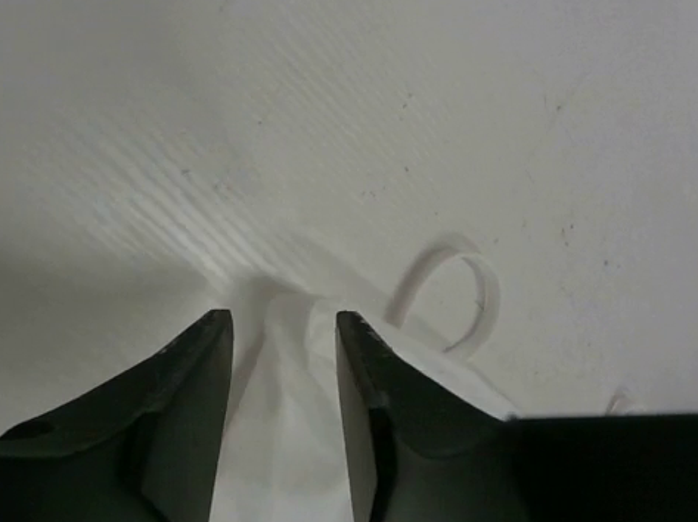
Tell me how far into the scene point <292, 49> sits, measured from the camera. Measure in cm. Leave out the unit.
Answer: 18.9
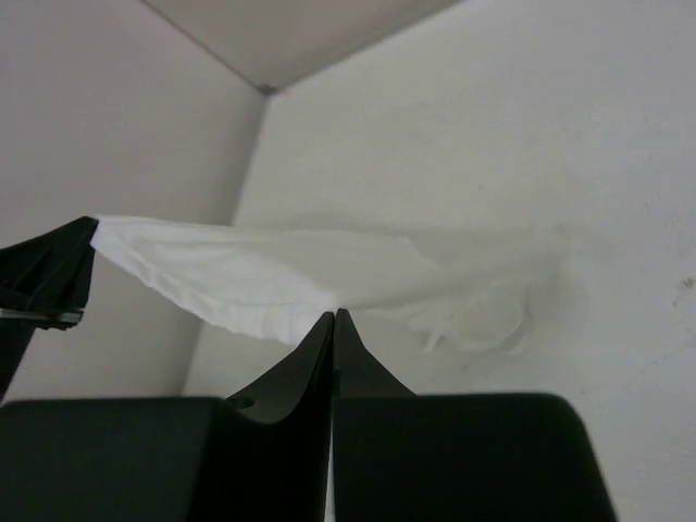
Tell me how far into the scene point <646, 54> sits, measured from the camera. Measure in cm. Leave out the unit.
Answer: 41.1
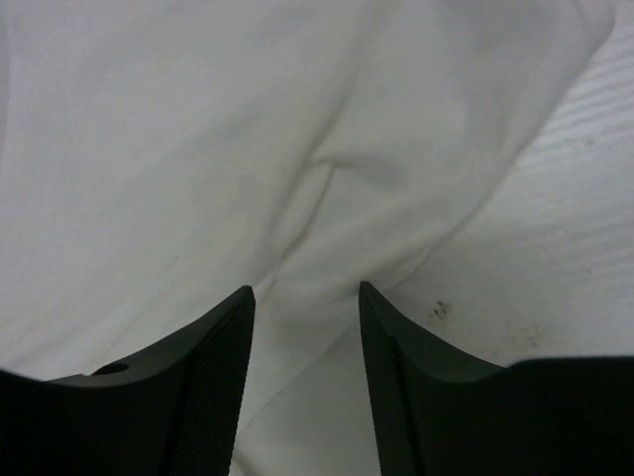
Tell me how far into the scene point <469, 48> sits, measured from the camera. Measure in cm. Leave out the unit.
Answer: 13.7
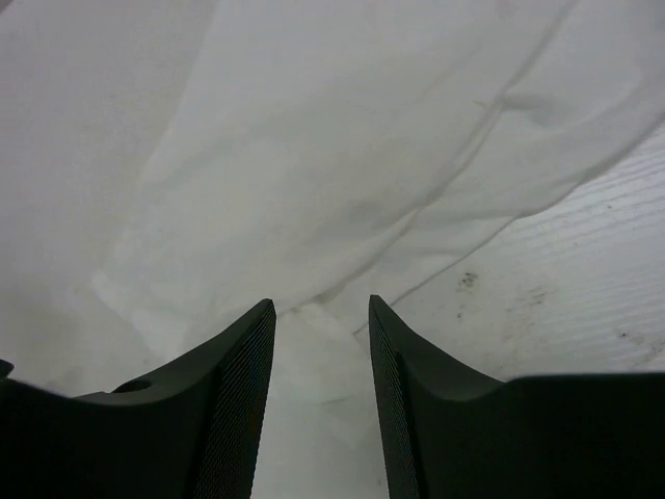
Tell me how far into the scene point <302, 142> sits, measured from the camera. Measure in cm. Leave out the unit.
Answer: 25.8
